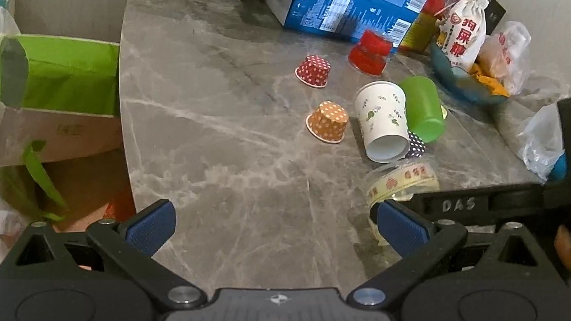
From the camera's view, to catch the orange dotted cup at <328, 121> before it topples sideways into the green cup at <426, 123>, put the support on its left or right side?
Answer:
Right
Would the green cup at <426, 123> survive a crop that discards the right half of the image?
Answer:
No
